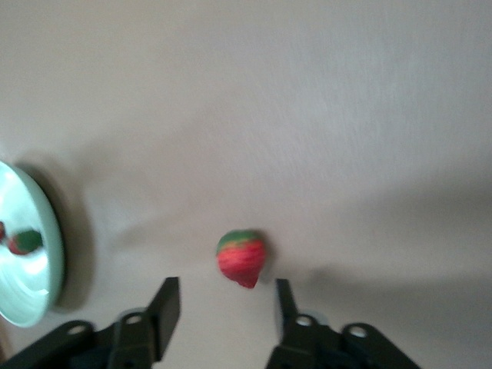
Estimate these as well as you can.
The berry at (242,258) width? Approx. 3.4 cm.
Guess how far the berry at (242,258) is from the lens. Approx. 18.7 cm.
